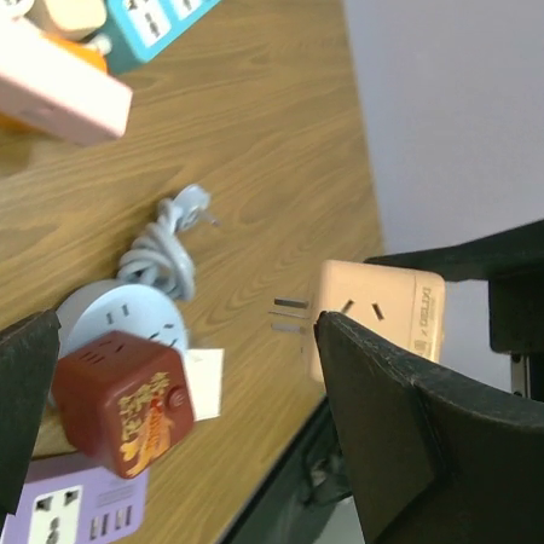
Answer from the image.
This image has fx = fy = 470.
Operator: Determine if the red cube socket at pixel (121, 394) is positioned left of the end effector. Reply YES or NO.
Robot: YES
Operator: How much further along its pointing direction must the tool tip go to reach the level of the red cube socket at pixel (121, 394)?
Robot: About 16 mm
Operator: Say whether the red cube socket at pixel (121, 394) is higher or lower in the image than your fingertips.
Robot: Lower
